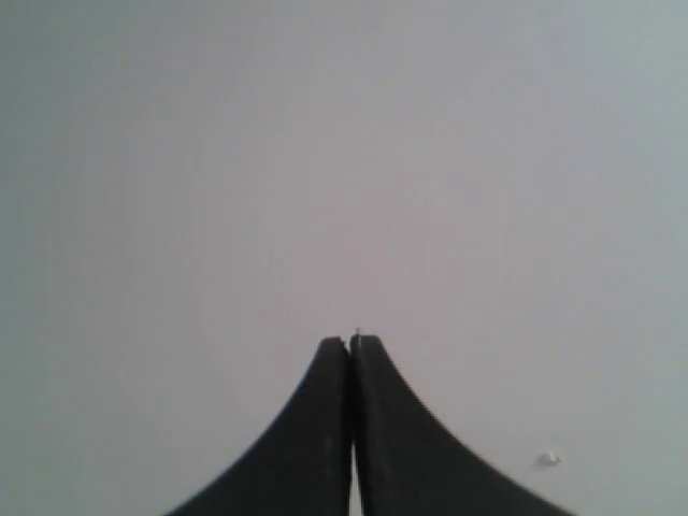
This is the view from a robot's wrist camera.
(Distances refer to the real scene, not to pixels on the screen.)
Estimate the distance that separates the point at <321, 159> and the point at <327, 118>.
0.040 m

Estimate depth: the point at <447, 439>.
0.075 m

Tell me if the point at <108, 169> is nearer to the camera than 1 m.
yes

